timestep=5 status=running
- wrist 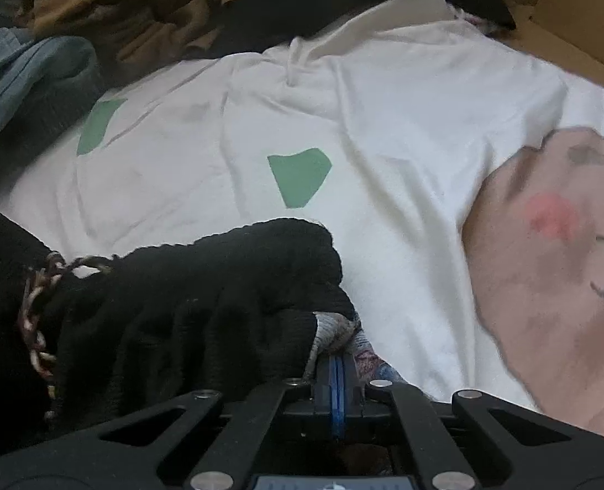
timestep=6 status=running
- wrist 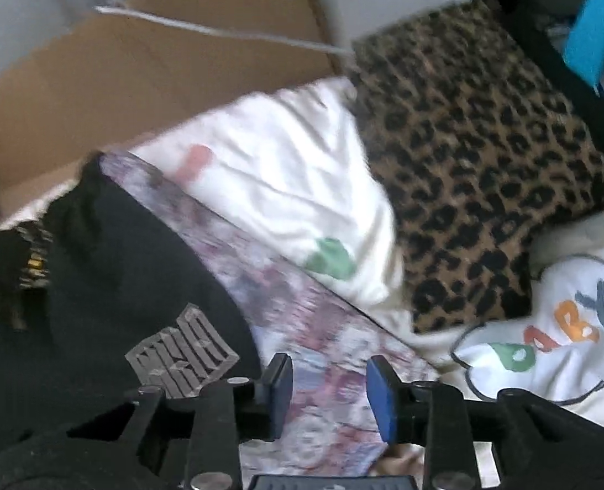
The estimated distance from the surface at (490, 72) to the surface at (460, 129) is 9 cm.
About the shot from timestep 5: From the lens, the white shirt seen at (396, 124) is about 27 cm away.
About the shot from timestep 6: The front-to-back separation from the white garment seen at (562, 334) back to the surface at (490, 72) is 8 cm.
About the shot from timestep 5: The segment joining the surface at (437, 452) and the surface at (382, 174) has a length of 20 cm.
